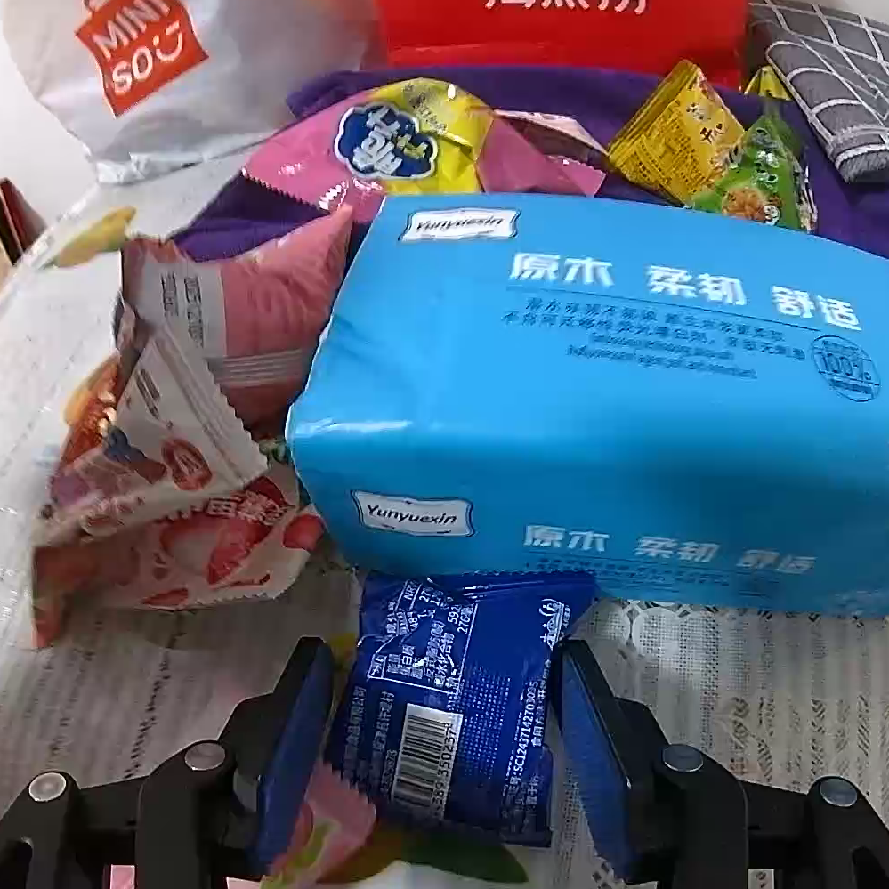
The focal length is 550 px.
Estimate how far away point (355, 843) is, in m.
0.093
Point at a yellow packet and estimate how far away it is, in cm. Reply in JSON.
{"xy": [679, 141], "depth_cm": 17.5}
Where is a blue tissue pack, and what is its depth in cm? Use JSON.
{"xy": [674, 402], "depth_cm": 8.6}
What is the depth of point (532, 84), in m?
0.250
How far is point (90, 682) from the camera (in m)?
0.134
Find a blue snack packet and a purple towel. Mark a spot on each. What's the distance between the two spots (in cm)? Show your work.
Blue snack packet: pixel (437, 731), depth ~ 10.5 cm
Purple towel: pixel (239, 214), depth ~ 18.8 cm
Gap in the image plane ~ 18.5 cm
Depth gap = 18.8 - 10.5 = 8.3 cm
Distance = sqrt(gap in the image plane**2 + depth gap**2) = sqrt(18.5**2 + 8.3**2) = 20.3 cm
